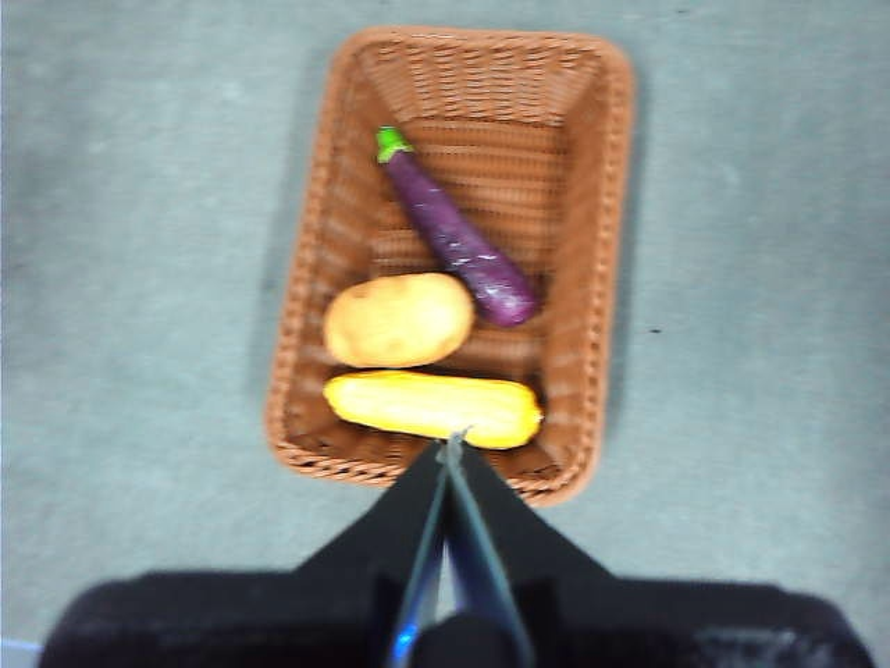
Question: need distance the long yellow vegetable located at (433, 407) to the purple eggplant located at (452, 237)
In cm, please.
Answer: 10.7 centimetres.

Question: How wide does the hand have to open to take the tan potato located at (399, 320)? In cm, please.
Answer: 5.6 centimetres.

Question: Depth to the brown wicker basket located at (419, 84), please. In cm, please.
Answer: 43.6 centimetres.

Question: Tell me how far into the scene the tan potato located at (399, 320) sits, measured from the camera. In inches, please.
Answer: 14.5 inches.

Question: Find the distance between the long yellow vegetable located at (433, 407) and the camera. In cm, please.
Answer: 37.5 centimetres.

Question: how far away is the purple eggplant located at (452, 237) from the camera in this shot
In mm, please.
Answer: 394 millimetres.

